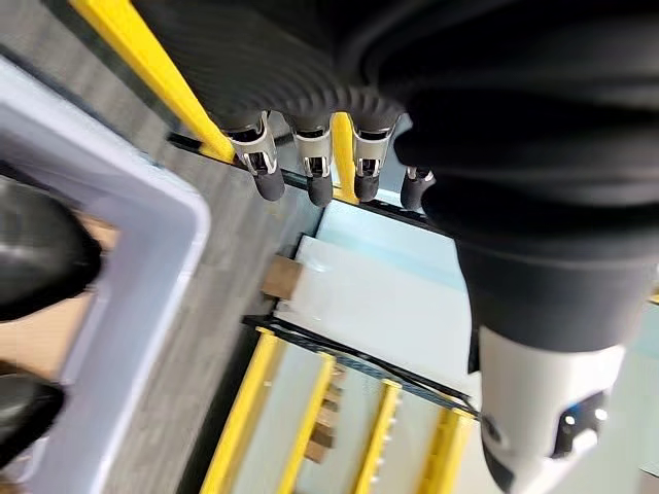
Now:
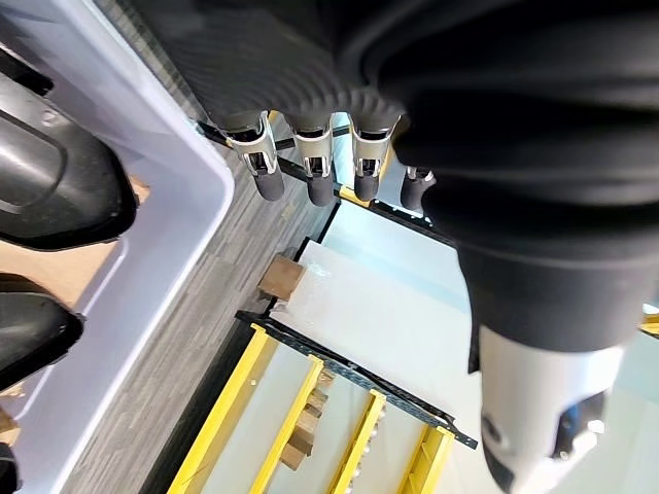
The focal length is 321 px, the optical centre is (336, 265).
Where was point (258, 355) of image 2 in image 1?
[269, 357]
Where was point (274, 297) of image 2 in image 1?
[276, 298]
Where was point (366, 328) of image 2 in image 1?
[373, 317]
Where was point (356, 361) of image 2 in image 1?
[366, 351]
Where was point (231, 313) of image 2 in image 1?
[235, 319]
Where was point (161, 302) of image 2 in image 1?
[143, 344]
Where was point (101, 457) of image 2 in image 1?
[126, 477]
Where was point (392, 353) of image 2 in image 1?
[402, 339]
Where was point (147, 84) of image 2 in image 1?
[82, 130]
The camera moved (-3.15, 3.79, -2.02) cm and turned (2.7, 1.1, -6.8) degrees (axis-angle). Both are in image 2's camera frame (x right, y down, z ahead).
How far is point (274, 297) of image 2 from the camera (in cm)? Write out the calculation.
Match in image 1: (276, 298)
Lens distortion: small
With the camera's turn undone = (276, 298) rotated by (-2.7, -1.1, 6.8) degrees = (265, 306)
Disparity in x = 265 - 274 = -9 px, too small to triangulate
Depth by eye ≈ 162.0 cm
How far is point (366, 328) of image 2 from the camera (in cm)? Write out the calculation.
Match in image 1: (373, 317)
Lens distortion: small
With the camera's turn undone = (373, 317) rotated by (-2.7, -1.1, 6.8) degrees = (360, 336)
Disparity in y = 336 - 328 = 8 px, too small to triangulate
Depth by eye ≈ 162.5 cm
